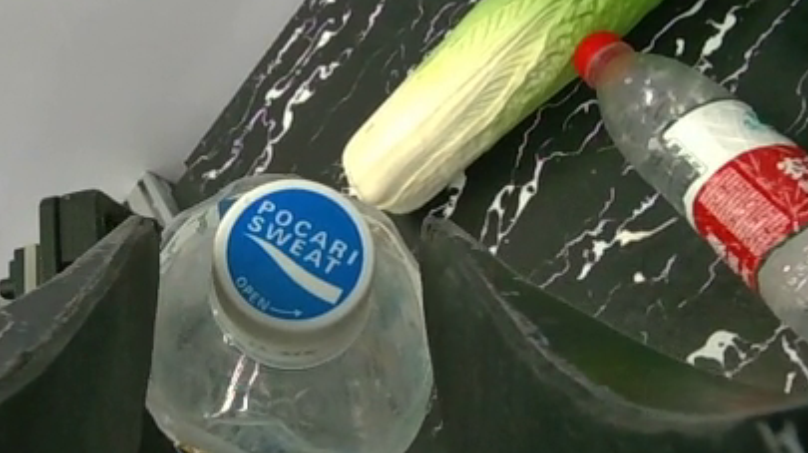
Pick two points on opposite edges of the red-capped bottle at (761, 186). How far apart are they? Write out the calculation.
Physical span ~ 6.0 cm
Edges: (713, 246), (796, 144)
Apparent span = sqrt((796 - 713)**2 + (246 - 144)**2) = 132 px
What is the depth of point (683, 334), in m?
0.41
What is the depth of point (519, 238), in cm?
50.4
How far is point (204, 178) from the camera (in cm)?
79.8
